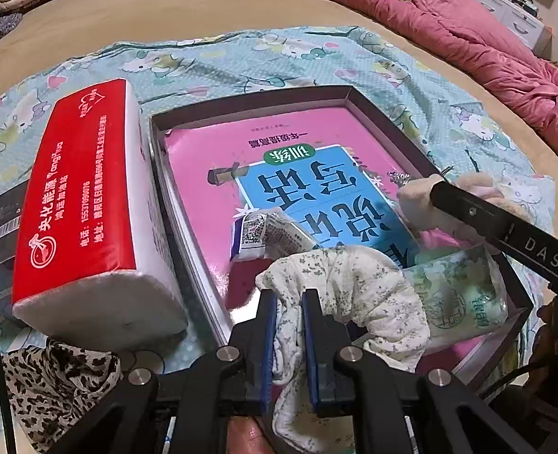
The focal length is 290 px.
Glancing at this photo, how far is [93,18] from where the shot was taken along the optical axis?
0.475 meters

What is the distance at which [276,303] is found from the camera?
11.0 cm

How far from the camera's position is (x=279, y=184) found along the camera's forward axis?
0.231 meters

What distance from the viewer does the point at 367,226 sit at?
0.725 feet

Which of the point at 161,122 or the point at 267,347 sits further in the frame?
the point at 161,122

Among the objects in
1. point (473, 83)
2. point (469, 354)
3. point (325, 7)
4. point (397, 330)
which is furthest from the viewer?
point (325, 7)

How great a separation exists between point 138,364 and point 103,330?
1.78 inches

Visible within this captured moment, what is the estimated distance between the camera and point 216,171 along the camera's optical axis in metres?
0.229

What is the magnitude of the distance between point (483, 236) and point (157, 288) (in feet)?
0.556

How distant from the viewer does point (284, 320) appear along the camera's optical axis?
11.4cm

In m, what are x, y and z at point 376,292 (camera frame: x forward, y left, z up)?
(0.130, -0.047, -0.032)

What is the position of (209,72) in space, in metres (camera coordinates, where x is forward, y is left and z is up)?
(0.332, 0.094, 0.202)

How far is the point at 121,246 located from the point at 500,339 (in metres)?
0.258

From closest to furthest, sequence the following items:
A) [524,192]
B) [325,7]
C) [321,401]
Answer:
[321,401]
[524,192]
[325,7]

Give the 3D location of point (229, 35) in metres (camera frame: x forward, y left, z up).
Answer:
(0.402, 0.086, 0.321)

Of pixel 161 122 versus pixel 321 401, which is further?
pixel 161 122

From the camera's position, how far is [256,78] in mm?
337

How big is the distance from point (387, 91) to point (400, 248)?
0.760 ft

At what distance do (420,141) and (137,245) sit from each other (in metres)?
0.280

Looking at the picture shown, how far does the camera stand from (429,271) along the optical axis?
0.155 m

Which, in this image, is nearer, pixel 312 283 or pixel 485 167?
pixel 312 283

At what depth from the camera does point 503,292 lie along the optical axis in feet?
0.424

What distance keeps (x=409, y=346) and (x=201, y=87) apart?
34.1 cm
